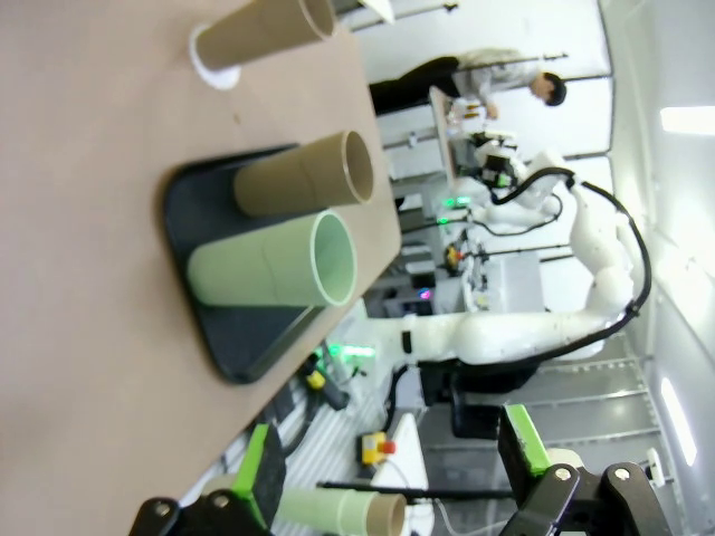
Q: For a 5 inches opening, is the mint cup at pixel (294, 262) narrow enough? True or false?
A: True.
